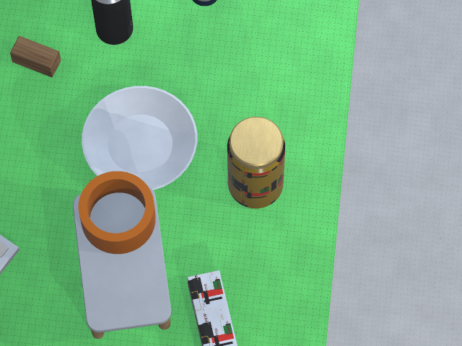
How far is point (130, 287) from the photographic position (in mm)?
2488

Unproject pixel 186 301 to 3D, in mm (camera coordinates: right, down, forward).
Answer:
(-60, 173, 2551)

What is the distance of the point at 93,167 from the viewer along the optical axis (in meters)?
2.601

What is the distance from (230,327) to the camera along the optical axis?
2.497 m

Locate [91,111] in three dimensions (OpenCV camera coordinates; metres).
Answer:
(-0.193, -0.085, 2.632)

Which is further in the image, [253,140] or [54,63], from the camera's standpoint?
[54,63]

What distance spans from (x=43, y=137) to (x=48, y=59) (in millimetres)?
109

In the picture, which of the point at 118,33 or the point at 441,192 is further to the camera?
the point at 441,192

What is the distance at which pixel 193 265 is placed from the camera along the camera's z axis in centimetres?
257.0

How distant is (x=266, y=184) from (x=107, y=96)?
27.7 centimetres

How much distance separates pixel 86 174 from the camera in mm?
2622

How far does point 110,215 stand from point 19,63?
294 millimetres

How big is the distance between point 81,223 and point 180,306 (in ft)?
0.582

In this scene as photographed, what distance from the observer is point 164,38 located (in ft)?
8.860

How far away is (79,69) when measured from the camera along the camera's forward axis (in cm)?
268.3

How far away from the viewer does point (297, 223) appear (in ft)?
8.506

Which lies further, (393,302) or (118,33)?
(393,302)
